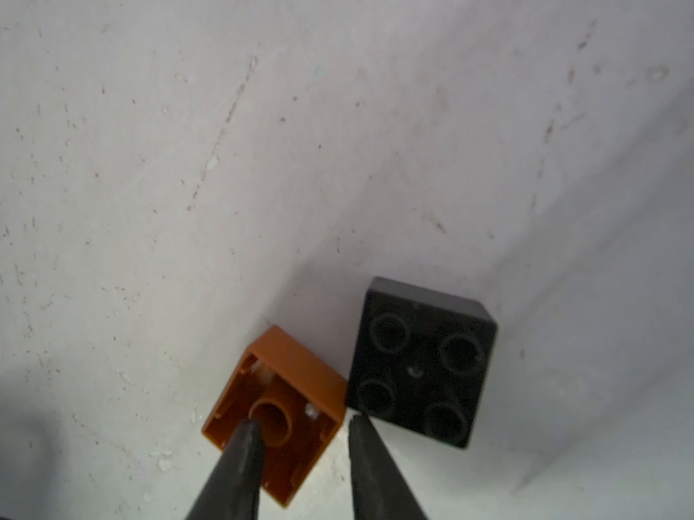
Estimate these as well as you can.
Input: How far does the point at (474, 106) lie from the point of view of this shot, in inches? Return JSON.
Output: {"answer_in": 3.9}
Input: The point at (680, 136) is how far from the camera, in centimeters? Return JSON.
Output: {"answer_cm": 9.2}
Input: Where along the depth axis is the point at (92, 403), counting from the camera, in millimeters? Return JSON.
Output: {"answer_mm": 135}
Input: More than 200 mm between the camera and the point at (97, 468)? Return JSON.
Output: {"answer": false}
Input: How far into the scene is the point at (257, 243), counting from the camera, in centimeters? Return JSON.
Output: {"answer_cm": 11.4}
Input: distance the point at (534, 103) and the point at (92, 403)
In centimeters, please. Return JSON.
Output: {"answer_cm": 19.0}
